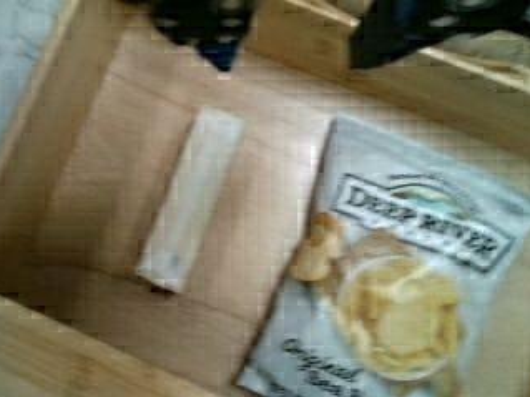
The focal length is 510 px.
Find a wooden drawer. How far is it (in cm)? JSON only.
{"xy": [80, 166], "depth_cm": 35.8}
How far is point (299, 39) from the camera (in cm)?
30.9
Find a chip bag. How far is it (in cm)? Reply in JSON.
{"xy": [397, 273], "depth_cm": 29.6}
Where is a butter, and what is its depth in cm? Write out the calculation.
Pixel: (191, 200)
Edges: (156, 286), (222, 112)
Span in pixels = √((222 − 156)² + (286 − 112)²) = 186 px
Physical span ≈ 11.7 cm
Depth = focal length × physical span ÷ span in pixels = 510 × 11.7 ÷ 186 = 32.1 cm
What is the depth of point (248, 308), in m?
0.339
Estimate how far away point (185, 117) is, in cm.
35.8
